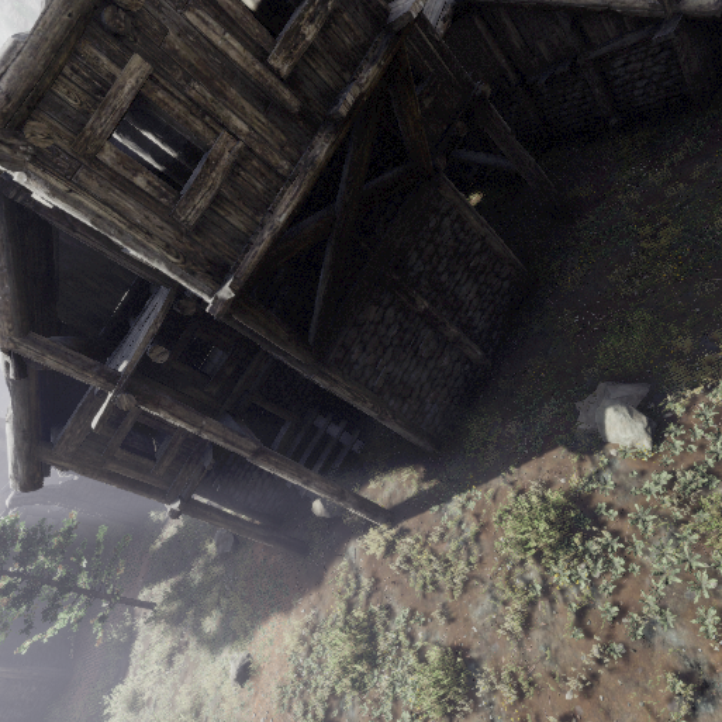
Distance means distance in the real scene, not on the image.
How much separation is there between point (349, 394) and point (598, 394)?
5201 mm

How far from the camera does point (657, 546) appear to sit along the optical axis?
6.60 metres

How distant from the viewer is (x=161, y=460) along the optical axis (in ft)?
36.6

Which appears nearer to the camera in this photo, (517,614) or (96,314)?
(517,614)

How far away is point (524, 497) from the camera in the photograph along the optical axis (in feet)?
29.2

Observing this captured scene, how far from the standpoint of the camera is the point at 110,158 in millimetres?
5696

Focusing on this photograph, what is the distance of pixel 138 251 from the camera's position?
6.01 m

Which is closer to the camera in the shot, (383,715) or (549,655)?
(549,655)

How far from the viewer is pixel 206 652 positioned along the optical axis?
47.9 feet

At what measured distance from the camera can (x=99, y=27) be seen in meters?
5.50

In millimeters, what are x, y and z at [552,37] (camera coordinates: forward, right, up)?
(12671, 5249, 8707)

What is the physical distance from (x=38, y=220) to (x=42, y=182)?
22.1 feet

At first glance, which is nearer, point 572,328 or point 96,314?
point 572,328

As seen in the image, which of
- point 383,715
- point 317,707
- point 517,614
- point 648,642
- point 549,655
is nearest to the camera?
point 648,642

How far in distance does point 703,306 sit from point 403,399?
6376mm

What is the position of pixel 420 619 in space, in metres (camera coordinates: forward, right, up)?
(9.36, 1.31, -5.69)

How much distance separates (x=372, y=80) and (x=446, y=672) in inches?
393

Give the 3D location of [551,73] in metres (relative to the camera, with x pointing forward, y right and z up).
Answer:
(13.04, 5.40, 7.99)

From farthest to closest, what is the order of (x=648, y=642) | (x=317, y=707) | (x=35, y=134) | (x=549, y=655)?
(x=317, y=707)
(x=549, y=655)
(x=648, y=642)
(x=35, y=134)

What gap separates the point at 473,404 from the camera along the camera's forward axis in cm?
1158

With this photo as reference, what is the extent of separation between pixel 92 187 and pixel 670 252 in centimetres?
1043

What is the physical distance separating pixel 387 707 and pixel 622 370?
8.38 m

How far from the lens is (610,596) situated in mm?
6737
